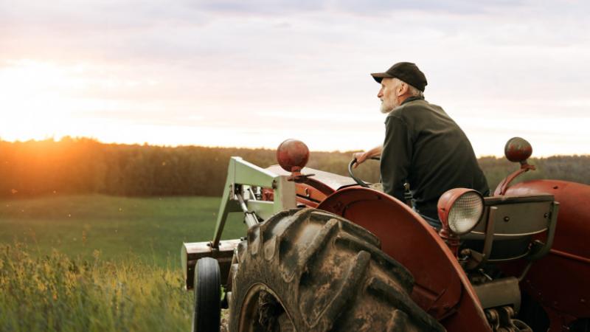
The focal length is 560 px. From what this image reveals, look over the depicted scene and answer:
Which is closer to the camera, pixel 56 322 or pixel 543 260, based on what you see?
pixel 543 260

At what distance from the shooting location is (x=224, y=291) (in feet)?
13.4

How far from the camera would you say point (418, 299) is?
222cm

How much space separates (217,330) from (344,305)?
189 cm

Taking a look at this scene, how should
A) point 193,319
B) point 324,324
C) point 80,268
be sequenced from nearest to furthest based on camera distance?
point 324,324 < point 193,319 < point 80,268

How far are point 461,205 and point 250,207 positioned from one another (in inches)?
88.2

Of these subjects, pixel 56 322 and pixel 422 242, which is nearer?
pixel 422 242

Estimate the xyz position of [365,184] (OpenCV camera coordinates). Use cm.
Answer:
(45, 12, 360)

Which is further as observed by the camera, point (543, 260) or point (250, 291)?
point (543, 260)

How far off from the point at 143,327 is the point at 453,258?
391 cm

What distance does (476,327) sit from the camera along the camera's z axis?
206cm

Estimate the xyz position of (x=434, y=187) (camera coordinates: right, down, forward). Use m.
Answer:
(0.73, 0.11, 2.93)

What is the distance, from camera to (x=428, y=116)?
310 cm

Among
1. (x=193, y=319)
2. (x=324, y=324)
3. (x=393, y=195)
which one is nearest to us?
(x=324, y=324)

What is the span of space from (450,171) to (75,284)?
435 cm

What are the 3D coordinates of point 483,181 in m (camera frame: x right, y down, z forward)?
(1.08, 0.09, 3.19)

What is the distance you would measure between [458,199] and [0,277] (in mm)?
5456

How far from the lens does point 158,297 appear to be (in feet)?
18.8

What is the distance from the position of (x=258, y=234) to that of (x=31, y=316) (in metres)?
3.88

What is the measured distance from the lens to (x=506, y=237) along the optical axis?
2.62 metres

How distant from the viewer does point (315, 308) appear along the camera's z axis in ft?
6.22

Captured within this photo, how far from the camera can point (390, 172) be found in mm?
2967

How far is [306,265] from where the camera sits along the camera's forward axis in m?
1.97
